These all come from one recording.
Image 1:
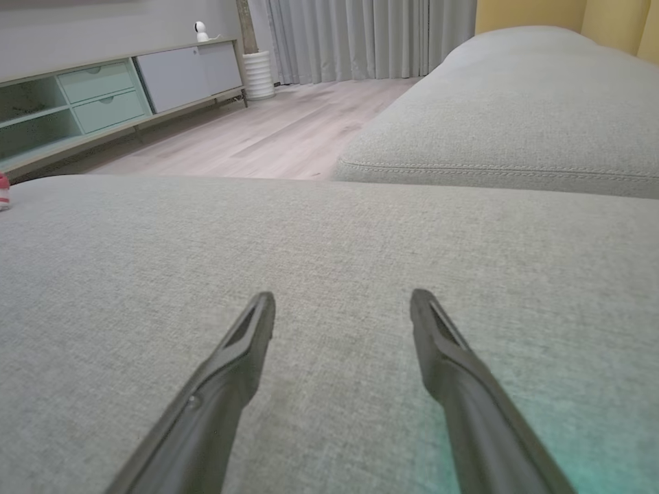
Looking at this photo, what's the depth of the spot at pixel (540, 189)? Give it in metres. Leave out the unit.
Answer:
0.347
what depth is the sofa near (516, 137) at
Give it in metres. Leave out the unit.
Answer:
0.381
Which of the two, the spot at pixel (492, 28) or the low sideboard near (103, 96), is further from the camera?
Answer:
spot at pixel (492, 28)
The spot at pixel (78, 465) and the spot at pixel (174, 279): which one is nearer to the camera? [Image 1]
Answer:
spot at pixel (78, 465)
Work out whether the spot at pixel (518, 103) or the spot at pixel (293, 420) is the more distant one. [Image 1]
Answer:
spot at pixel (518, 103)
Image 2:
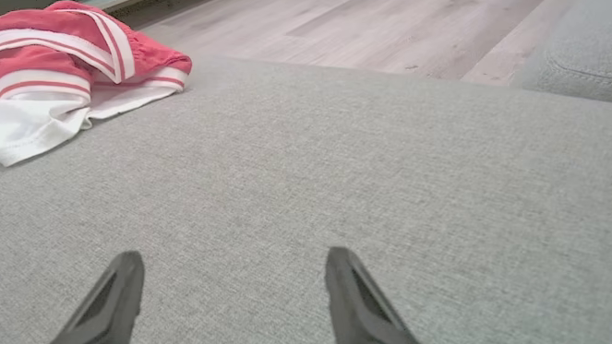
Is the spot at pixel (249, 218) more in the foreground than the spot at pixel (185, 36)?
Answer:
yep
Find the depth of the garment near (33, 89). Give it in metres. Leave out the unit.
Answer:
0.325
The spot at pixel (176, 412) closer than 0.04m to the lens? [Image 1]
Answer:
nope
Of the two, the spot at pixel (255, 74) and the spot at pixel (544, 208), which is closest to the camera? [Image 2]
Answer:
spot at pixel (544, 208)
